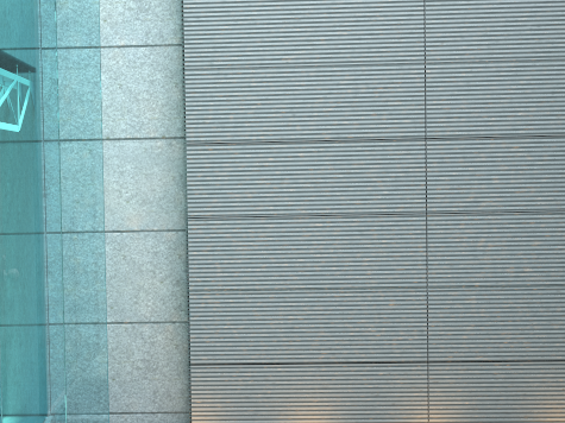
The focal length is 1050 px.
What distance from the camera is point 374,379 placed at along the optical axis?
4.48m

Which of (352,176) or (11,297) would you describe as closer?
(11,297)

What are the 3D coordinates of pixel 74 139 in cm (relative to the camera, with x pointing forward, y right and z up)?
(360, -72, 25)

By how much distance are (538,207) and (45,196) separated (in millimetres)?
2444

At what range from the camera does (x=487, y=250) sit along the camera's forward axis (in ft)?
14.7

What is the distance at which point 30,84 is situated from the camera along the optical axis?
2661 mm

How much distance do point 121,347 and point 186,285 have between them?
0.39 meters

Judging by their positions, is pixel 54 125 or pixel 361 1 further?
pixel 361 1

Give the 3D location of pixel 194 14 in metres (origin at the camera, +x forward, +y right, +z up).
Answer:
(4.37, -0.37, 0.82)

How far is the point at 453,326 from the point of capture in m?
4.49

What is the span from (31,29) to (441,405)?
2595mm

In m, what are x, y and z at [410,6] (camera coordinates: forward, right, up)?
(4.42, 0.52, 0.84)

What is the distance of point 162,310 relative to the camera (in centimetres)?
459

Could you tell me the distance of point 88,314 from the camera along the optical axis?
3631mm

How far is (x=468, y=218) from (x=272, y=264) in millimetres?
825

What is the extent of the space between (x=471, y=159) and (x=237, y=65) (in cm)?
104

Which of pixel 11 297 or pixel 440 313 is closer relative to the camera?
pixel 11 297

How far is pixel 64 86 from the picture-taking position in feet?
11.8

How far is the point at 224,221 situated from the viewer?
441 centimetres

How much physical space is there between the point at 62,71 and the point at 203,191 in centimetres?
100

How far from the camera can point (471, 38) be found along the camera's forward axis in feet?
14.5
